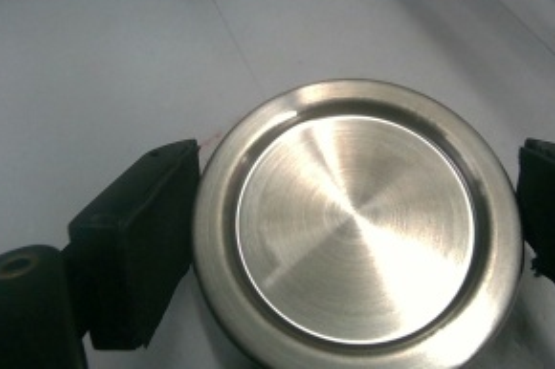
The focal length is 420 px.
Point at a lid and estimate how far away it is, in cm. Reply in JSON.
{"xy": [358, 236], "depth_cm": 7.8}
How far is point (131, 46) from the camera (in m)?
0.141
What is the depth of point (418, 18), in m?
0.146
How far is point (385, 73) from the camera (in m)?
0.133
